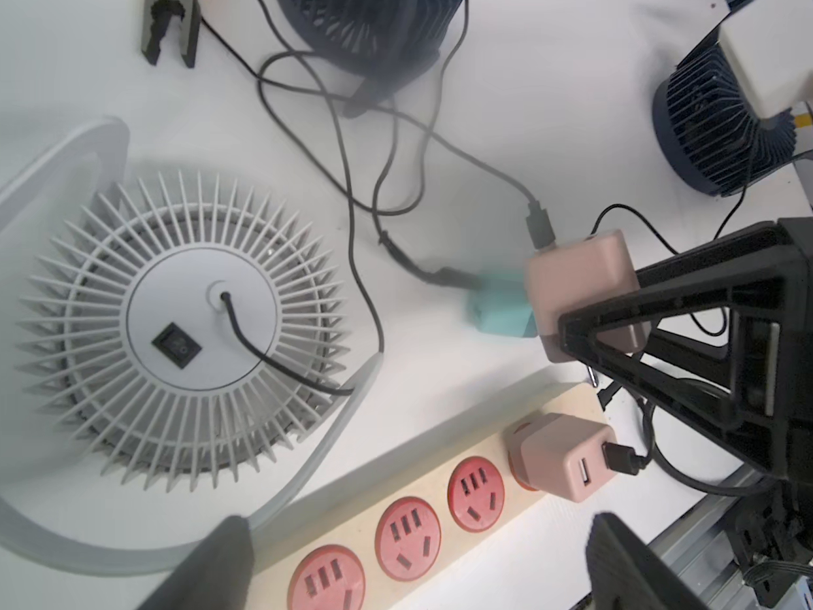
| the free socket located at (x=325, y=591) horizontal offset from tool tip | left 4 cm |
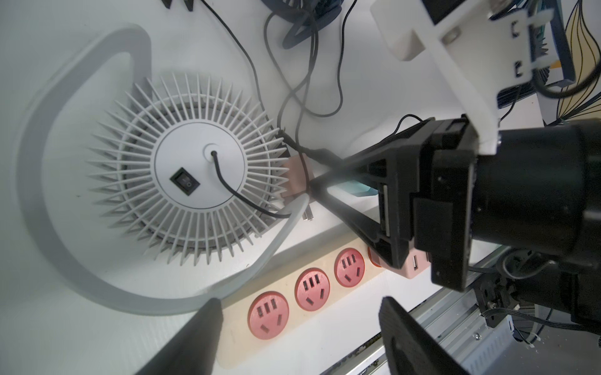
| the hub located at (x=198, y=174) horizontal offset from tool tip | left 7 cm |
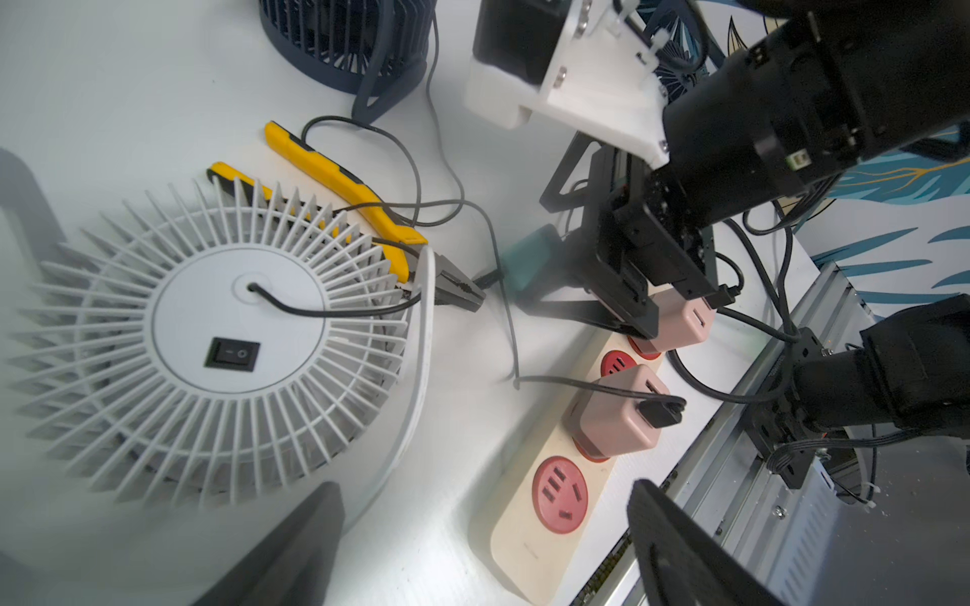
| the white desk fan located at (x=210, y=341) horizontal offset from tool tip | left 10 cm |
